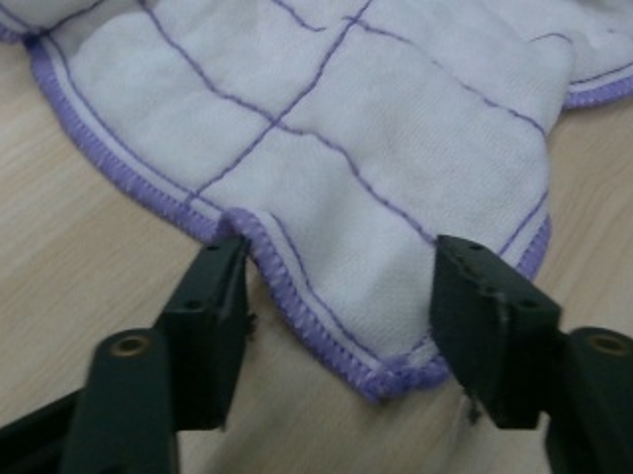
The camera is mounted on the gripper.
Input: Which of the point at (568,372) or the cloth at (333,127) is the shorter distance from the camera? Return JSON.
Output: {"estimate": "point at (568,372)"}
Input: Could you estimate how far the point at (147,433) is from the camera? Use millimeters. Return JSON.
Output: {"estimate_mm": 48}
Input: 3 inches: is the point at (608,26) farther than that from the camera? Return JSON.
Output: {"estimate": true}
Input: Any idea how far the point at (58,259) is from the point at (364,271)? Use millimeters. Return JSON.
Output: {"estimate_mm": 81}
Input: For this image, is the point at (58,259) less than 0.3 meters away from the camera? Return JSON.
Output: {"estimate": true}
